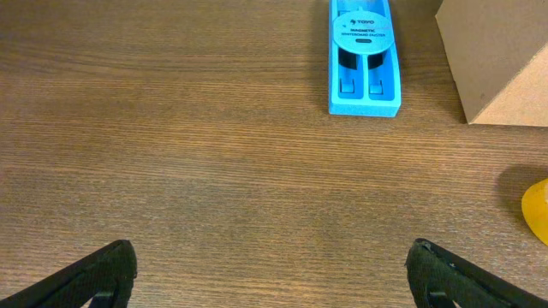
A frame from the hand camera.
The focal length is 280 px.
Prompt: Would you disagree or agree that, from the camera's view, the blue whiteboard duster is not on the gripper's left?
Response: agree

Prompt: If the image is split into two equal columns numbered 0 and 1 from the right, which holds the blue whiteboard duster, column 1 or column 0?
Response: column 0

